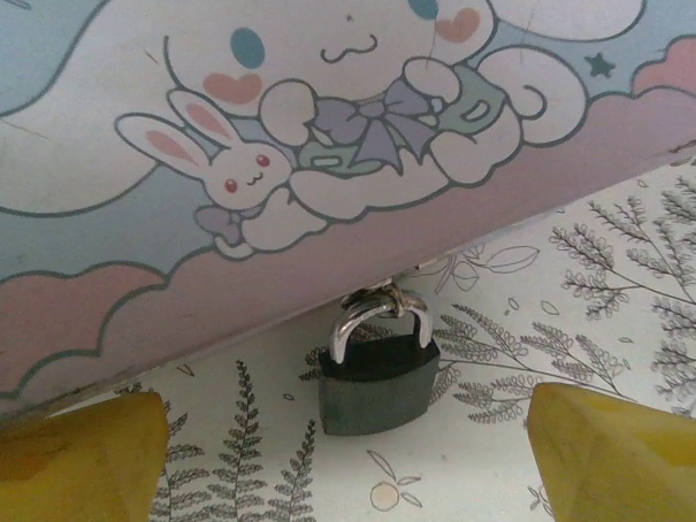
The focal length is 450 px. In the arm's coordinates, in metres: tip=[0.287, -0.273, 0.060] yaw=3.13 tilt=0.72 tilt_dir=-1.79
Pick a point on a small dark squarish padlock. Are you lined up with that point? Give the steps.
Small dark squarish padlock: at (377, 371)
Going straight down, the gripper lands at: (331, 401)
Offset right in the image: about 0.011 m
Offset up in the image: about 0.008 m
Image right, in the arm's axes = (cos(yaw), sin(yaw)) = (cos(3.13), sin(3.13)) = (-1.000, 0.012)
Image up, in the arm's axes = (-sin(yaw), cos(yaw)) = (-0.012, -1.000)
Move = offset right * image right + offset up * image up = 0.011 * (-1.000, 0.012) + 0.008 * (-0.012, -1.000) = (-0.011, -0.008) m
Goal = tip + move = (0.287, -0.273) + (-0.011, -0.008) = (0.276, -0.281) m
Length of the move = sqrt((-0.011)^2 + (-0.008)^2) = 0.014 m
Lined up (within 0.02 m)? 0.014 < 0.02, so yes
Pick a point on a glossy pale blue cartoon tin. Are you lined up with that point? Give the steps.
Glossy pale blue cartoon tin: at (311, 108)
Going straight down, the gripper lands at: (331, 401)
Offset right in the image: about -0.011 m
Offset up in the image: about 0.052 m
Image right, in the arm's axes = (cos(yaw), sin(yaw)) = (cos(3.13), sin(3.13)) = (-1.000, 0.012)
Image up, in the arm's axes = (-sin(yaw), cos(yaw)) = (-0.012, -1.000)
Move = offset right * image right + offset up * image up = -0.011 * (-1.000, 0.012) + 0.052 * (-0.012, -1.000) = (0.010, -0.052) m
Goal = tip + move = (0.287, -0.273) + (0.010, -0.052) = (0.297, -0.325) m
Length of the move = sqrt(0.010^2 + (-0.052)^2) = 0.053 m
Lined up (within 0.02 m)? 0.053 >= 0.02, so no
